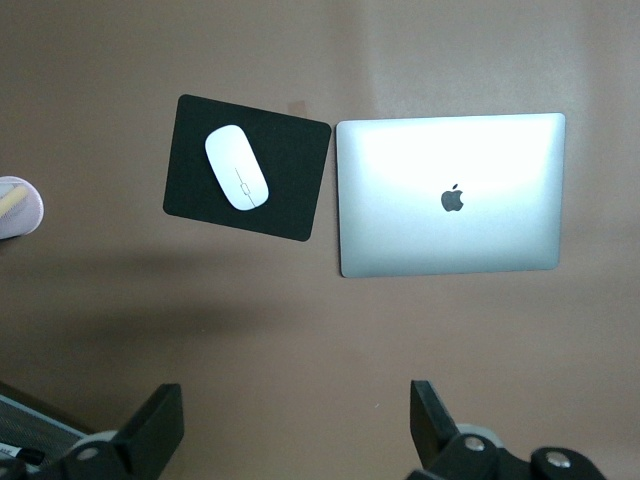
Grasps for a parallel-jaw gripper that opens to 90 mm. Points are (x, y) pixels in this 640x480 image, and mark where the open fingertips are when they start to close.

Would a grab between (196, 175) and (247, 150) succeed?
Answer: No

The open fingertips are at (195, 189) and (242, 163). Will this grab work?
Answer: No

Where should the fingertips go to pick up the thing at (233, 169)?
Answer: [[212, 179], [264, 157]]

